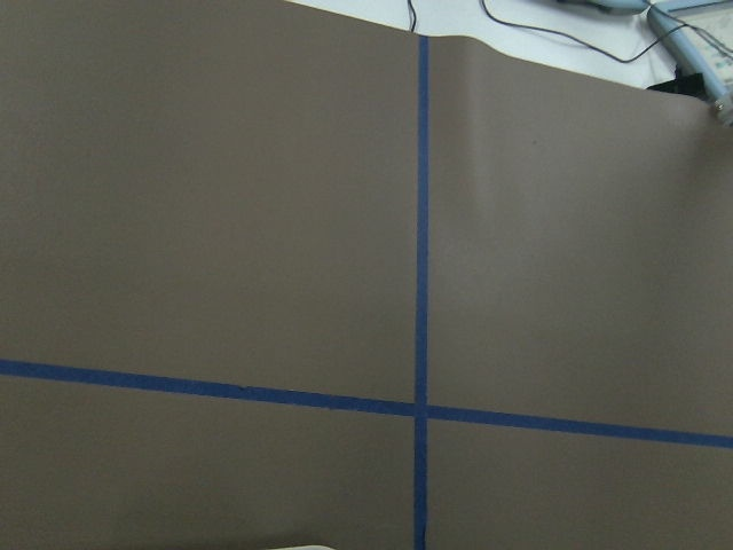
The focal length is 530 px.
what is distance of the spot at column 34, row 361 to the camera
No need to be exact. 34 centimetres
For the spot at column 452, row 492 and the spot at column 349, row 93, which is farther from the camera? The spot at column 349, row 93
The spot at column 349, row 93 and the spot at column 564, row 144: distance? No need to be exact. 20 centimetres
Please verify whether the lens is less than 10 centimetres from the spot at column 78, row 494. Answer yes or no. No
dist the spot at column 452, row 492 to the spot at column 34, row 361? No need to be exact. 29 centimetres
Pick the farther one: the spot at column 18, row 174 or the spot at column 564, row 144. The spot at column 564, row 144
